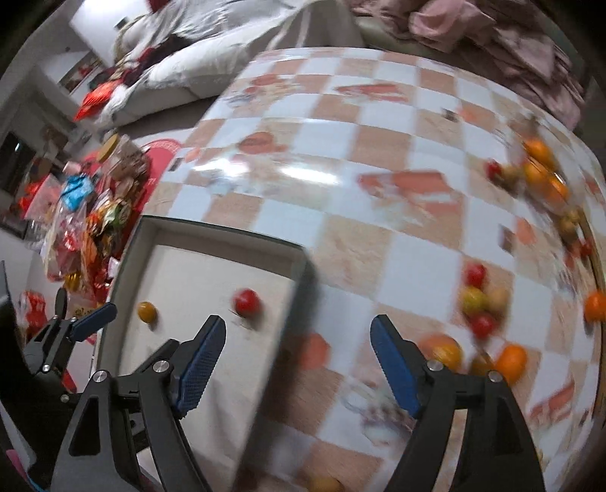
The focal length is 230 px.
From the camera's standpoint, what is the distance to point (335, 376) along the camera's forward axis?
0.168m

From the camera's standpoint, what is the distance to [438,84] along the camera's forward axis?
0.763ft

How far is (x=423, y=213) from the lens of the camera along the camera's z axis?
189mm

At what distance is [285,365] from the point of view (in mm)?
179

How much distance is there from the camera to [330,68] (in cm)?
29.2

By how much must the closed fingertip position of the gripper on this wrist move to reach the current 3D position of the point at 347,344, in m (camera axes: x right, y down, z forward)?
(0.039, 0.032, 0.044)

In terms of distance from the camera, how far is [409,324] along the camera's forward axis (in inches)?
6.52

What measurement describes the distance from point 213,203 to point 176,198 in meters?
0.068

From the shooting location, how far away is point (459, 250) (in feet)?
0.559

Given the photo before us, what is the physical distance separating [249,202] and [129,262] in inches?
6.50

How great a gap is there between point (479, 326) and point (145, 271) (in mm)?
351

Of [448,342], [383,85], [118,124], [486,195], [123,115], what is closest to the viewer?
[448,342]

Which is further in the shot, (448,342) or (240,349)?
(240,349)

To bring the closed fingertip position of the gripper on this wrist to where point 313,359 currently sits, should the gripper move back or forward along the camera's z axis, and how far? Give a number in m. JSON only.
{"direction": "forward", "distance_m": 0.047}

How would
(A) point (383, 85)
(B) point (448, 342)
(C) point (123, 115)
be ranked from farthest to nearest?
(C) point (123, 115), (A) point (383, 85), (B) point (448, 342)

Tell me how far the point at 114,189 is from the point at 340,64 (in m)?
0.787

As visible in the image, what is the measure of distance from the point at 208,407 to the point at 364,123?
347 mm

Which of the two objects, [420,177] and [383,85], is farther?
[383,85]

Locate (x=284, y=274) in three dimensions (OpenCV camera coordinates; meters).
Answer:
(-0.011, 0.014, 0.202)

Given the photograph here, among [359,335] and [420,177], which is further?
[420,177]

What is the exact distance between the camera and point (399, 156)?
21.2 cm

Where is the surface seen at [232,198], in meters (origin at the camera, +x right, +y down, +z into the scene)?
(-0.072, -0.066, 0.246)

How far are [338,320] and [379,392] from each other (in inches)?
2.76

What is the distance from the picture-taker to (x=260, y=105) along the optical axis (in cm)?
29.4

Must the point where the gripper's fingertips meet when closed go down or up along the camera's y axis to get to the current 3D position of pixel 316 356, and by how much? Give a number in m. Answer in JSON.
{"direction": "down", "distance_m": 0.043}

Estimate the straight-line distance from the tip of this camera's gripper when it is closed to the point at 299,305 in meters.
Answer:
0.063

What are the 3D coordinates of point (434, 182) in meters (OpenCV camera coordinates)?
(0.136, -0.075, 0.194)
